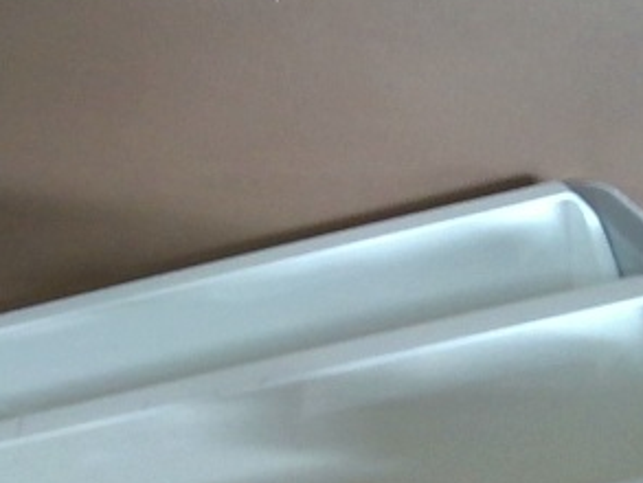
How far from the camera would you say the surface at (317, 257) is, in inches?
Its depth is about 11.6in.
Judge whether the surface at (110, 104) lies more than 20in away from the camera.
no
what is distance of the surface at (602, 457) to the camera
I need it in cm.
Roughly 25.0cm.
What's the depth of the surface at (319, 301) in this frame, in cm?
Roughly 30.0cm.
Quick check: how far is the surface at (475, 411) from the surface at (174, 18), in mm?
Close to 150mm.
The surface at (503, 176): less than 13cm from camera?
no
